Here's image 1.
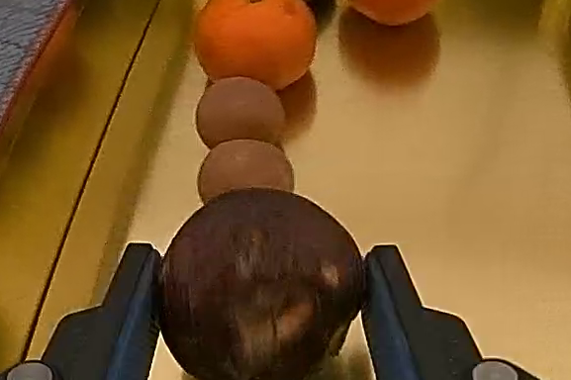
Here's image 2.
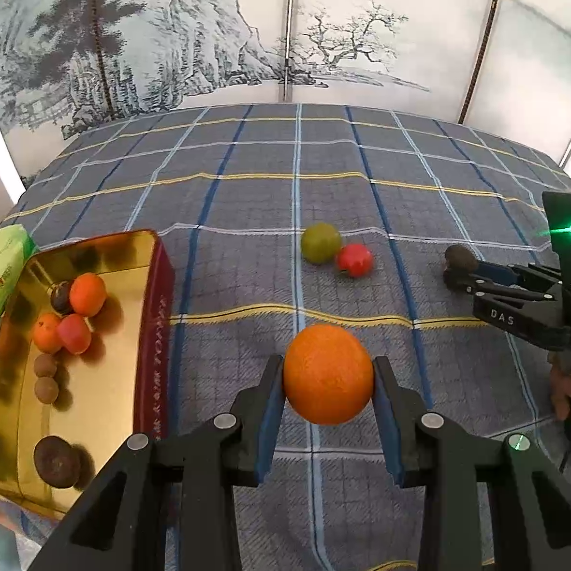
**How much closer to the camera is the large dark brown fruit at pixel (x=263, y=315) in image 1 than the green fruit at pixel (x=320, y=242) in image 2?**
16.8 cm.

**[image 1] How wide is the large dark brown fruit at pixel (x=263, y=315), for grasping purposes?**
3.5 cm.

